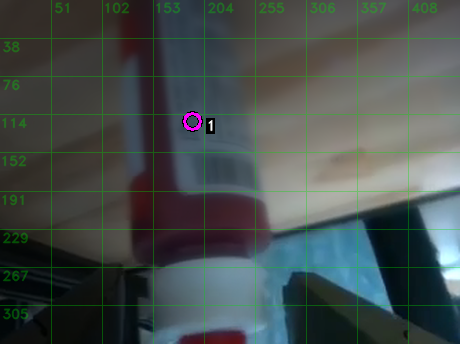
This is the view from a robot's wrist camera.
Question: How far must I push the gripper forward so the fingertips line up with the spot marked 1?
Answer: Roughly 11 millimeters.

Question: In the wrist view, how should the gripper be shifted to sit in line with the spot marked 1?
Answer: Correction is 5 millimeters left and 38 millimeters up.

